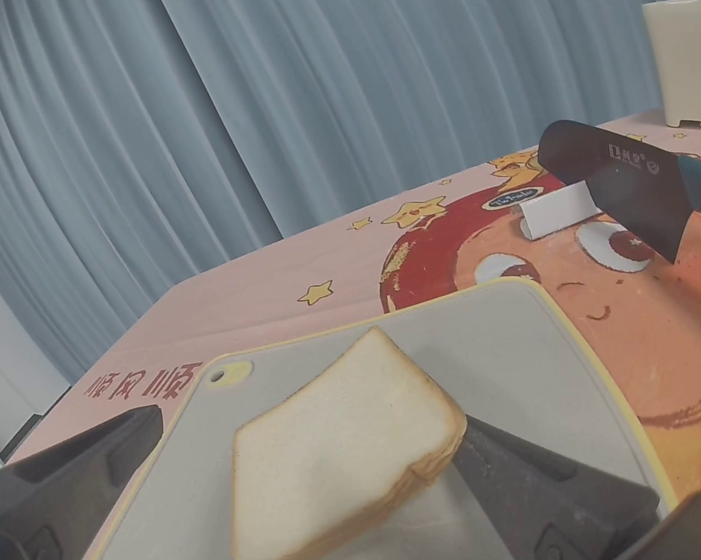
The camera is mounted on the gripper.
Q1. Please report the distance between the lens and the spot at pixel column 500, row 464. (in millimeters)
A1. 69mm.

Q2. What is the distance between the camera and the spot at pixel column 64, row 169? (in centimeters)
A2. 92.4cm.

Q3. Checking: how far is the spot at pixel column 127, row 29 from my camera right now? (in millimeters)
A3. 633mm.

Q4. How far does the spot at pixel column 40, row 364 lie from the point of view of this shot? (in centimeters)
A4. 182.8cm.

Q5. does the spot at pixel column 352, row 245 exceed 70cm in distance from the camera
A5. No.

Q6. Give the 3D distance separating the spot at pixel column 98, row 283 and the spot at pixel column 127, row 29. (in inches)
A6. 51.8in.

